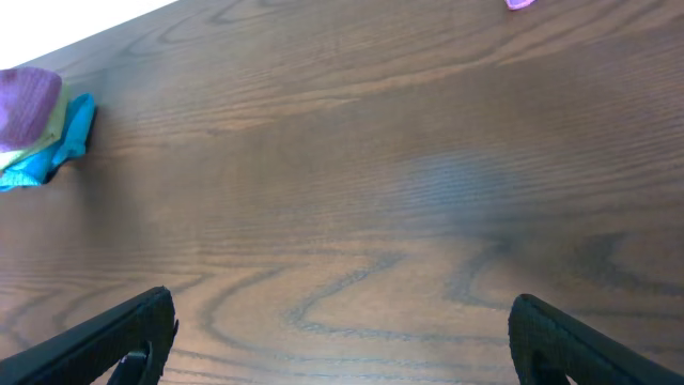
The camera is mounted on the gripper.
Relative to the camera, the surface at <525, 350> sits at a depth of 8.6 cm.
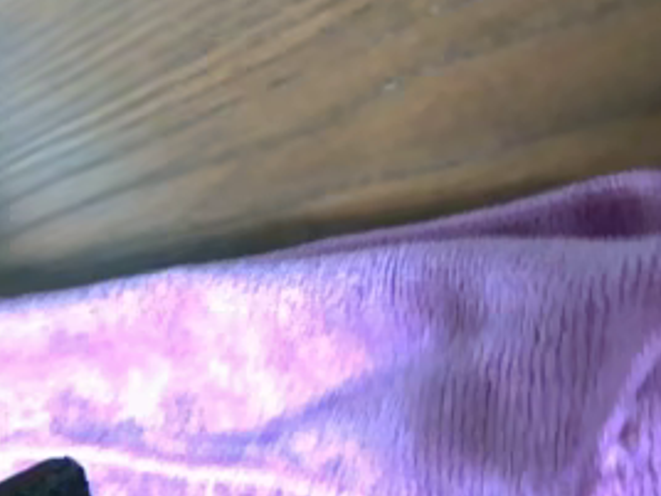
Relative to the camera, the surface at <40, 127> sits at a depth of 28.7 cm.
